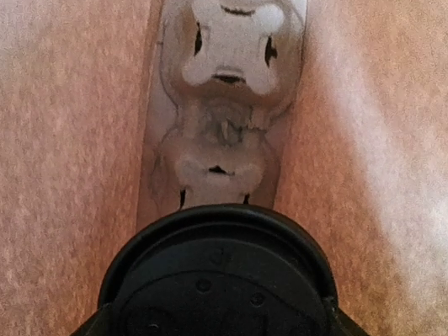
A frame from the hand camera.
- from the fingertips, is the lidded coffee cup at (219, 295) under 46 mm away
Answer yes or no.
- Yes.
